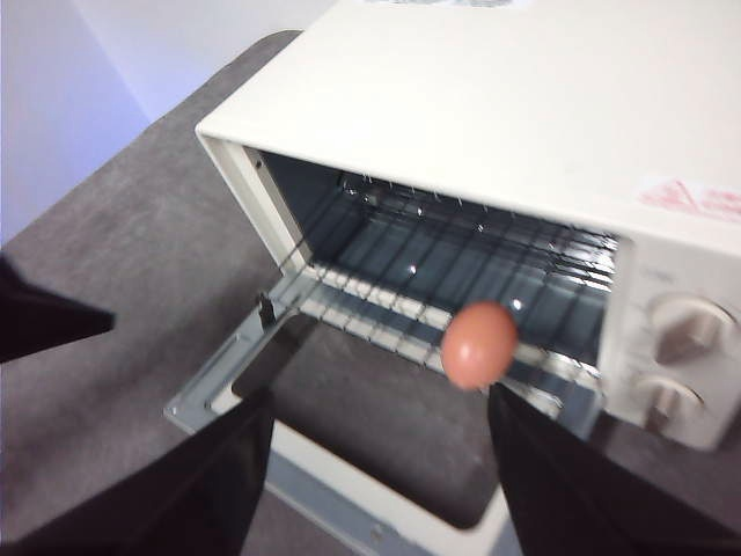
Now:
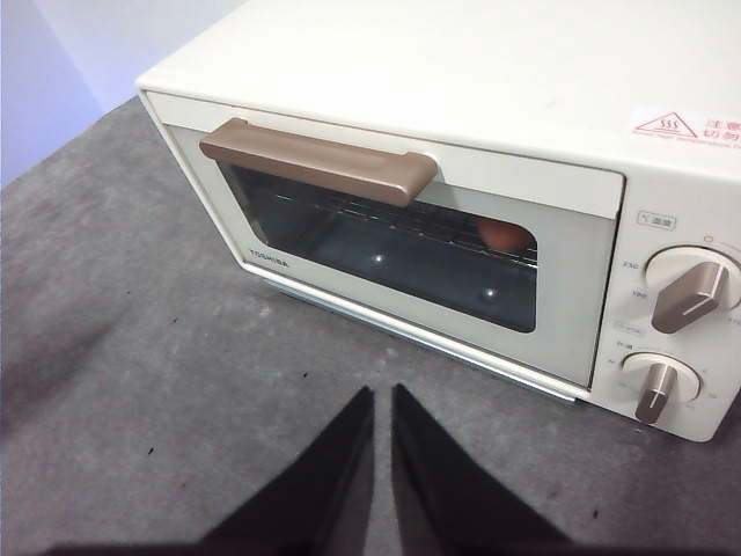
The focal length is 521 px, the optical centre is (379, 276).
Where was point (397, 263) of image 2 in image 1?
[429, 273]
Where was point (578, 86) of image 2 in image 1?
[593, 150]
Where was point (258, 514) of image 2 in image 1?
on the gripper
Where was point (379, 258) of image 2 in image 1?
[412, 269]
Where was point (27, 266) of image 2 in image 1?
[90, 275]
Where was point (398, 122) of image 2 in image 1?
[435, 180]
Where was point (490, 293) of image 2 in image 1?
[516, 305]
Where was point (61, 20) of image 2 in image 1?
[99, 23]
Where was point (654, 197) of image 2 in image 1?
[656, 257]
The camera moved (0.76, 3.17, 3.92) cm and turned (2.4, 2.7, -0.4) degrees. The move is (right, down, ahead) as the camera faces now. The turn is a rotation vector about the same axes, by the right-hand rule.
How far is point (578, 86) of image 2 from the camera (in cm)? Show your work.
Same point in image 1: (593, 150)
Lens distortion: small
With the camera's turn undone = (593, 150) rotated by (-2.4, -2.7, 0.4) degrees = (564, 176)
Shift in y = 176 − 86 = 90 px
Pixels from centre = 176 − 276 = -100 px
Depth = (focal length × move down − pixels from centre × move ahead) ÷ shift = (521 × 3.17 − (-100) × 3.92) ÷ 90 = (1651.57 − (-392)) ÷ 90 = 2043.57 ÷ 90 = 22.7 cm
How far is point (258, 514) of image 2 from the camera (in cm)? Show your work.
Same point in image 1: it moves with the camera, so can't triangulate
Depth ≈ 7.2 cm
